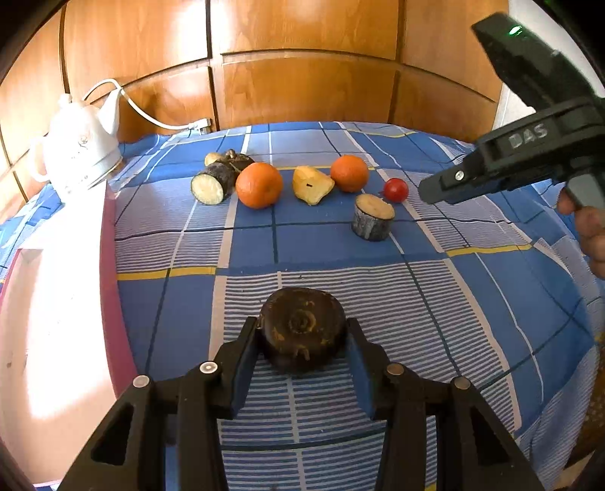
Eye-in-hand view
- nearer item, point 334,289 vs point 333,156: point 334,289
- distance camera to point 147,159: 30.8 cm
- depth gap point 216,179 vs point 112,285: 6.3 cm
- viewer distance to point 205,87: 33.2 cm
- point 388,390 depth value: 6.5 cm
